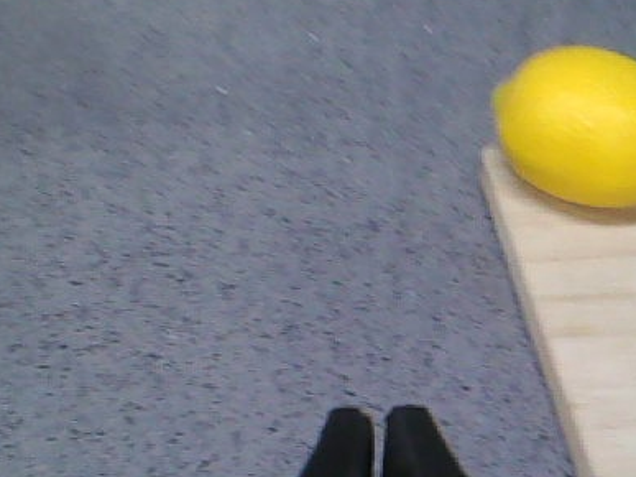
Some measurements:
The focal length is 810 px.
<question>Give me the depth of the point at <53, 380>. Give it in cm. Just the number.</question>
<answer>32.5</answer>
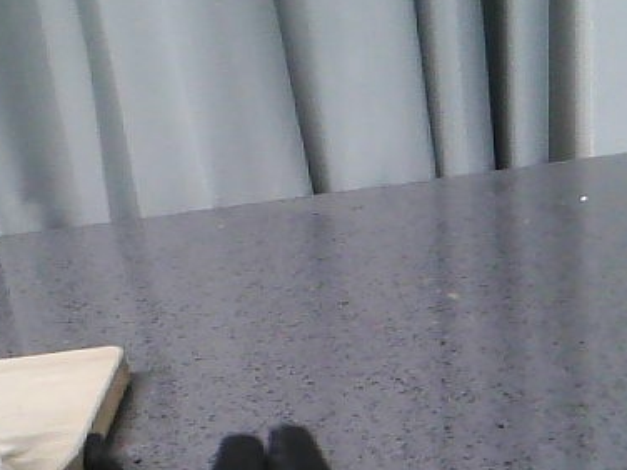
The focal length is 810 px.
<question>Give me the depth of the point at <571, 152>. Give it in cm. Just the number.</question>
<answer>74.9</answer>
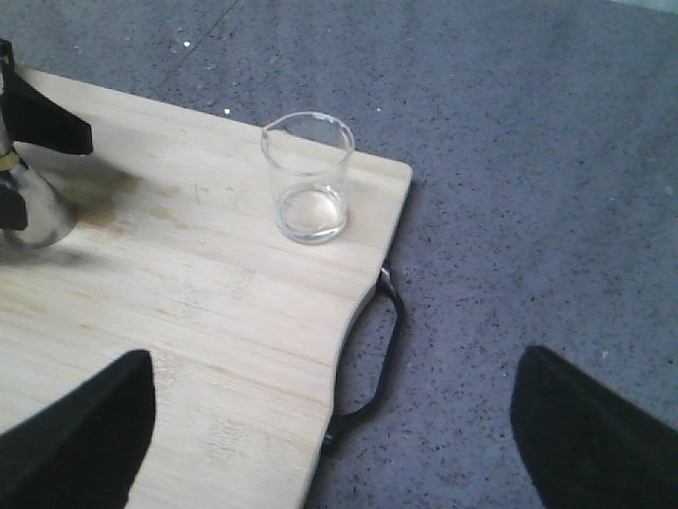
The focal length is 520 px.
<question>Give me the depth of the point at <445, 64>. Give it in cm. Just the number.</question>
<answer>45.8</answer>
